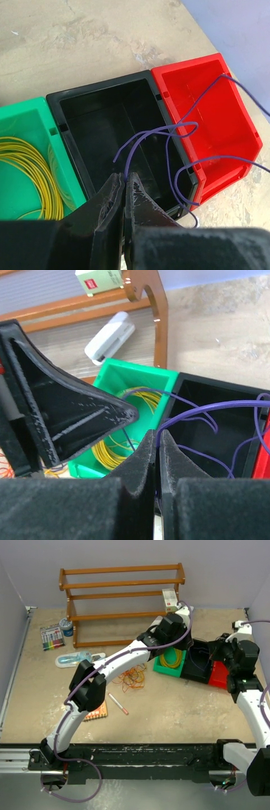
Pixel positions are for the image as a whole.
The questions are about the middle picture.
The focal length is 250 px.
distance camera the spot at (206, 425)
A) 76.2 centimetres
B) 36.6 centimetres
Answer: B
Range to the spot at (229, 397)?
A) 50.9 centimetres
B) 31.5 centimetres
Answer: B
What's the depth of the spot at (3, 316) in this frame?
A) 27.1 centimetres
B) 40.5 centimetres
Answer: B
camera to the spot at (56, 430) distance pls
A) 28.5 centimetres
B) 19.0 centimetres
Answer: B
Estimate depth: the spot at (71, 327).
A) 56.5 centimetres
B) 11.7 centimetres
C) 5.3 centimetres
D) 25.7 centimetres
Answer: A
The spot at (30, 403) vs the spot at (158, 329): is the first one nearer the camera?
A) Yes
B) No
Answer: A
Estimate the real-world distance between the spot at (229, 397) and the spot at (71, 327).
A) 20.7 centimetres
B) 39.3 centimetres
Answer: B
